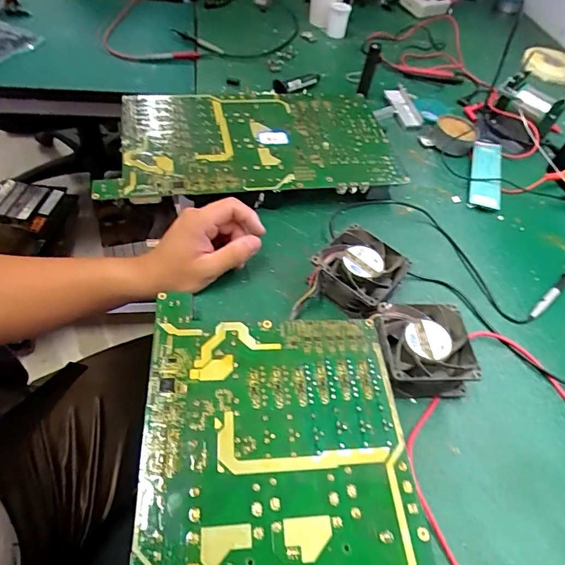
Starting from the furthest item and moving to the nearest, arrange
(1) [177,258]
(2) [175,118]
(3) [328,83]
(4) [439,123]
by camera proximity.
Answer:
(3) [328,83]
(4) [439,123]
(2) [175,118]
(1) [177,258]

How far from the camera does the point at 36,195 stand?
1.04 m

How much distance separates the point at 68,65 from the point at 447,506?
2.540ft

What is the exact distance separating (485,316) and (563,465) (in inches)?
6.22

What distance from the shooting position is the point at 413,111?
0.69 m

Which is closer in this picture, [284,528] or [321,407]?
[284,528]

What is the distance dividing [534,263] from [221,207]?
1.271 feet

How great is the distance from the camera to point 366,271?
436 mm

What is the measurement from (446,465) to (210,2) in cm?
86.7

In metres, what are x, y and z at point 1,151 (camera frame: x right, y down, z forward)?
(-1.041, -0.488, 1.600)

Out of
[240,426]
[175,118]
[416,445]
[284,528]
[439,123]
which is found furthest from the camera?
[439,123]

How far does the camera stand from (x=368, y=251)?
0.45 meters

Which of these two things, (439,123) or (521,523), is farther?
(439,123)

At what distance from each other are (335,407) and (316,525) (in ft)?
0.28

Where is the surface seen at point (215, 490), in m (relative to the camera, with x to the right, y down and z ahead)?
(-0.047, 0.144, 0.300)

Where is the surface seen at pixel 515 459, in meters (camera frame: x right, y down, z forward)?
(0.204, 0.155, 0.377)

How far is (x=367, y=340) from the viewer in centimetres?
39.0

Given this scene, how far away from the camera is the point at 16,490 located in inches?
18.72

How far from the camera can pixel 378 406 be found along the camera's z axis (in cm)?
35.1

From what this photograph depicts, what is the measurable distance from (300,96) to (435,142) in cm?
21.7

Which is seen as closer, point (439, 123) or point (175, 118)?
point (175, 118)

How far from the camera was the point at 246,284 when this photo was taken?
0.46 m

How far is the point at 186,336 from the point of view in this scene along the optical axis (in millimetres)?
370
